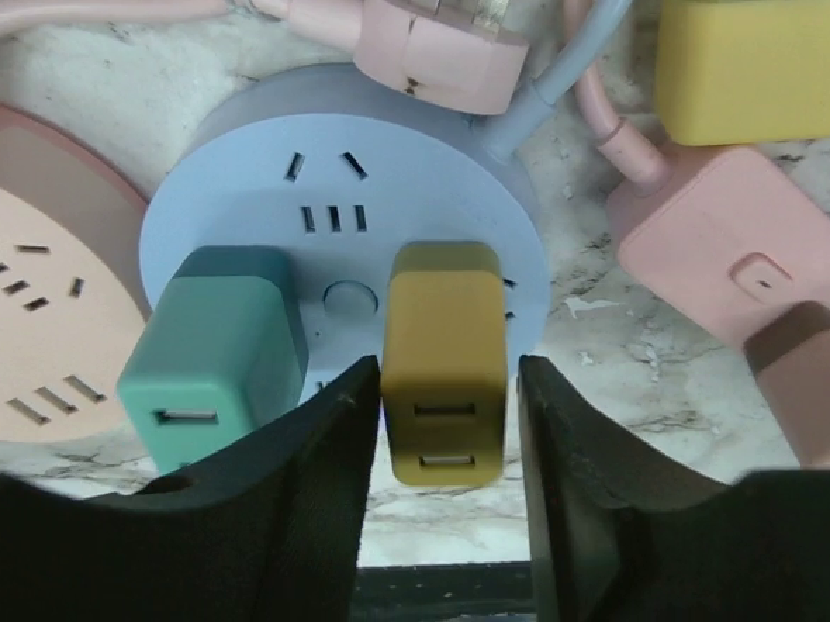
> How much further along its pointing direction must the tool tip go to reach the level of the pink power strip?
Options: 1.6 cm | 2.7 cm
2.7 cm
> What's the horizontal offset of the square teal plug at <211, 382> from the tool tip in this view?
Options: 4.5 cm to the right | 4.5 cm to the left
4.5 cm to the left
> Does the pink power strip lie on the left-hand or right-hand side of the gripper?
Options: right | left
right
